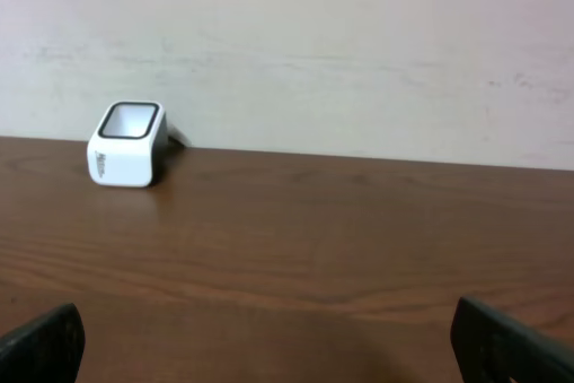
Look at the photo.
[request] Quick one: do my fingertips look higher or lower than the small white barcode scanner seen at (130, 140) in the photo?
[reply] Lower.
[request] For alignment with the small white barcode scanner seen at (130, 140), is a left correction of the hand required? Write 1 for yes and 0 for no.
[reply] 1
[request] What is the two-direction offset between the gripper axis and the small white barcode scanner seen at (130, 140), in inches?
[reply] Left: 6.8 in, then down: 2.1 in.
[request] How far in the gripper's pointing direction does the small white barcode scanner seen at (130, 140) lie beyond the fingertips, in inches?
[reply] 15.5 in.
